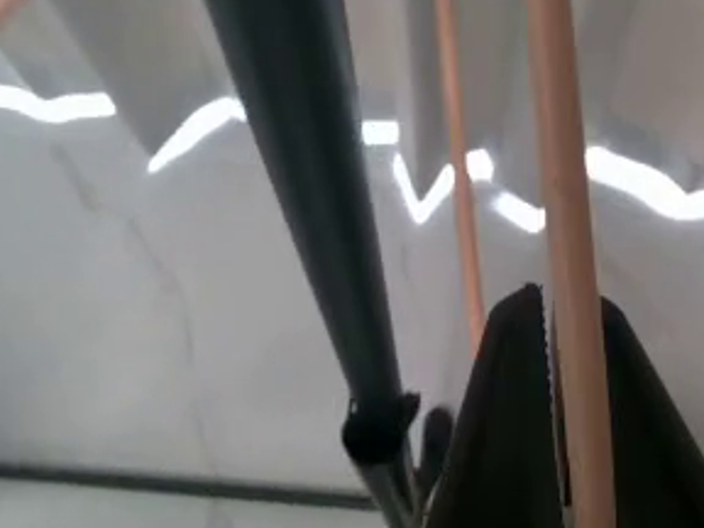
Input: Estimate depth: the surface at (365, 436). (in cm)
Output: 31.8 cm.
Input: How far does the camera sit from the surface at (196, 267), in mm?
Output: It's 1183 mm away.
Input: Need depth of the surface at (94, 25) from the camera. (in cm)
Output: I'd estimate 104.8 cm.
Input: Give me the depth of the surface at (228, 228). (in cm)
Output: 120.1 cm.
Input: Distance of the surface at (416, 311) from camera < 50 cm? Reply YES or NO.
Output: NO
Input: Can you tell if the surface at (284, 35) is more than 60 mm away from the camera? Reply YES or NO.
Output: YES
